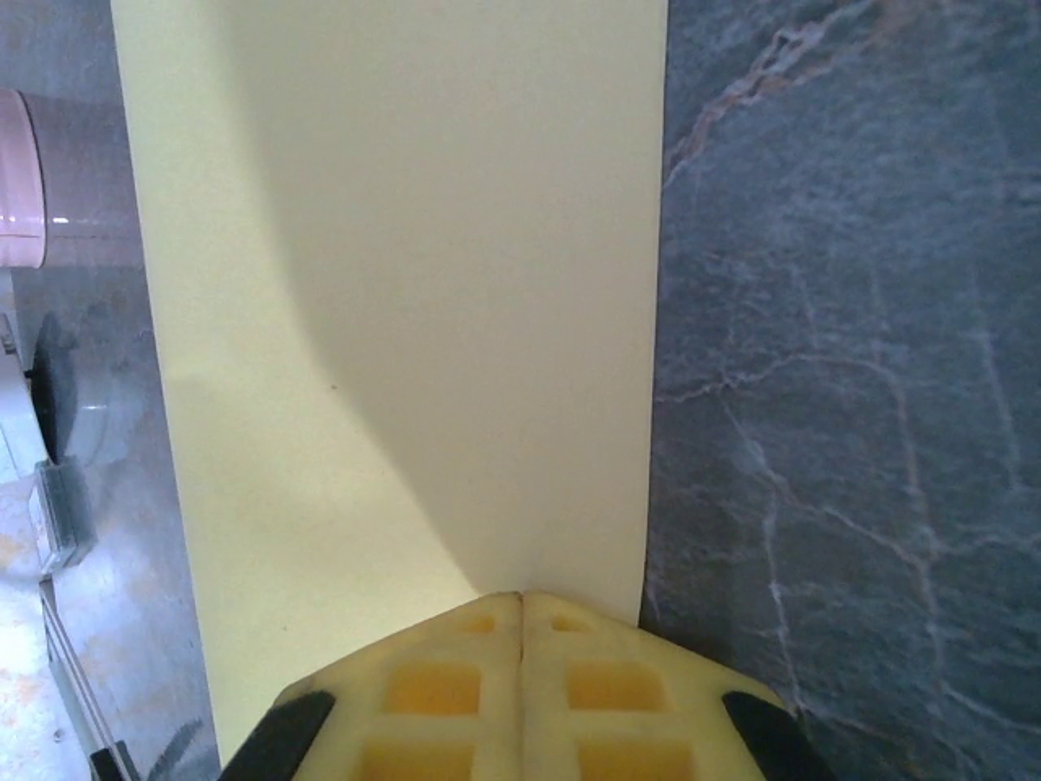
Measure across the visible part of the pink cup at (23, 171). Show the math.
Real size ~ 8.3 cm
Edge pixels: (23, 100), (23, 266)
Size in pixels = 266 - 100 = 166 px
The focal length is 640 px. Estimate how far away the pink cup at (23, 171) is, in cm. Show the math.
Depth = focal length * real size / size in pixels = 640 * 8.3 / 166 = 32.0 cm
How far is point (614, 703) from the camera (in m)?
0.072
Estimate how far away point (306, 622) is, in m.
0.145
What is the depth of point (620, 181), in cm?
7.3
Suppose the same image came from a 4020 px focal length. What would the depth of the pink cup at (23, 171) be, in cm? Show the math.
Depth = focal length * real size / size in pixels = 4020 * 8.3 / 166 = 201.0 cm
